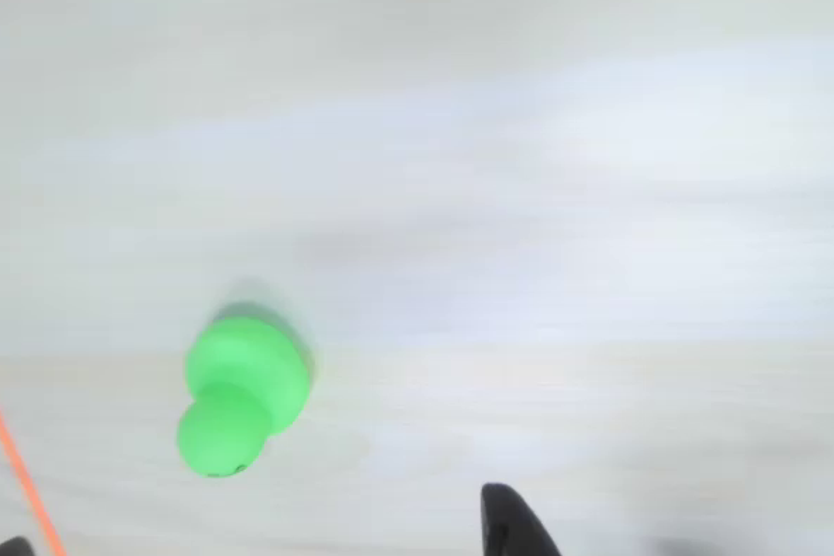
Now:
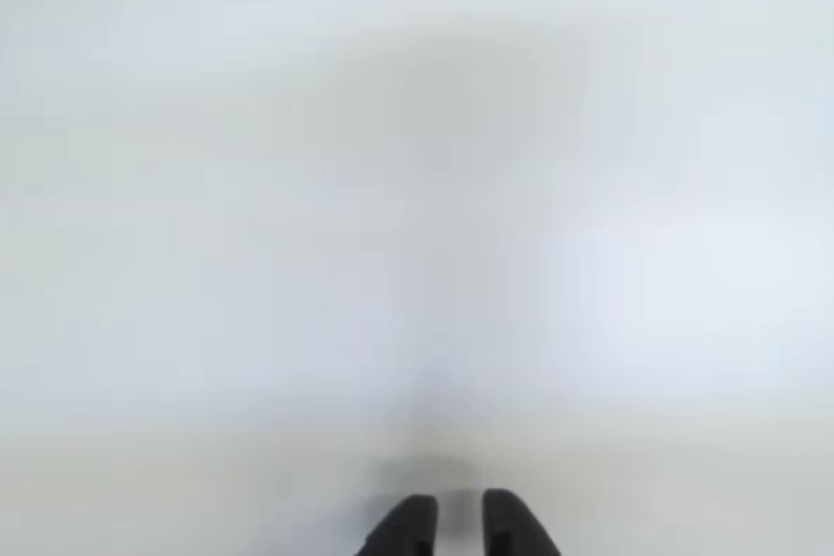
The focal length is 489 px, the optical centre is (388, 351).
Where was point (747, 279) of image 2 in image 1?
out of view
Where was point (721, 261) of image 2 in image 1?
out of view
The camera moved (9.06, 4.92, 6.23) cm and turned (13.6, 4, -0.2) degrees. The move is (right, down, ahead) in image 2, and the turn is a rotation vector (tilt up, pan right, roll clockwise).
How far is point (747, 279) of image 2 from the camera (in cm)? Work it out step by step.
Same point in image 1: out of view, so can't triangulate
Estimated depth ~ 12.0 cm
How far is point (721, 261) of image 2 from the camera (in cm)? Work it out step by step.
Same point in image 1: out of view, so can't triangulate
Estimated depth ~ 12.1 cm
